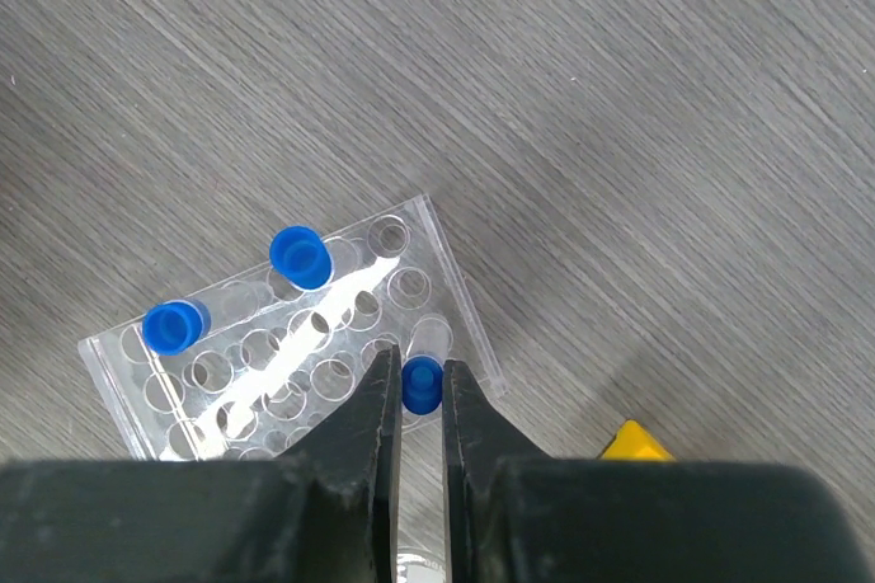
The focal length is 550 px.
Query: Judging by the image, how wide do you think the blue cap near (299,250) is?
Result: Around 0.7 inches across.
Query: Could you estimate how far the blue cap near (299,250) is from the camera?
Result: The camera is 5.1 inches from the blue cap near (299,250).
